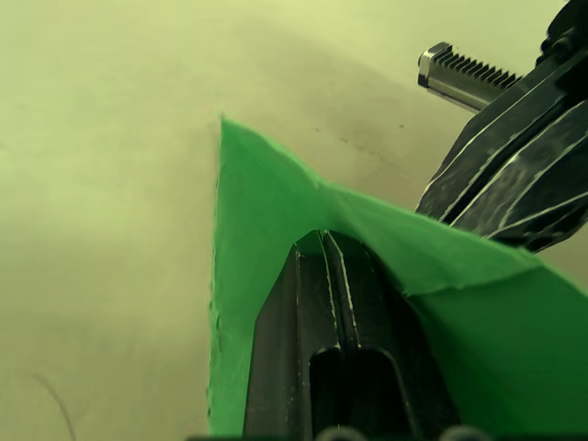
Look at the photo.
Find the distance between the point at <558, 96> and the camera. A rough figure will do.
From the viewpoint of this photo, the point at <558, 96> is 8 cm away.
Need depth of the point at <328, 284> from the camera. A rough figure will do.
From where the picture was taken, the point at <328, 284> is about 7 cm away.
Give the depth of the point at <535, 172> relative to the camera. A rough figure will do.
The camera's distance to the point at <535, 172> comes out to 7 cm.
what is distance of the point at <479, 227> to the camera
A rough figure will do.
The estimated depth of the point at <479, 227> from the camera is 7 cm.
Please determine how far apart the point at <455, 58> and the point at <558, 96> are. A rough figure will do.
The distance separating the point at <455, 58> and the point at <558, 96> is roughly 6 cm.
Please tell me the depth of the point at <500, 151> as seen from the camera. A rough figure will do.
From the viewpoint of this photo, the point at <500, 151> is 8 cm away.
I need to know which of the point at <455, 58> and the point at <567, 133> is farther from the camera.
Depth comparison of the point at <455, 58> and the point at <567, 133>: the farther is the point at <455, 58>.
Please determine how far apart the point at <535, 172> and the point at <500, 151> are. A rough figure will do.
Taking depth into account, the point at <535, 172> and the point at <500, 151> are 1 cm apart.
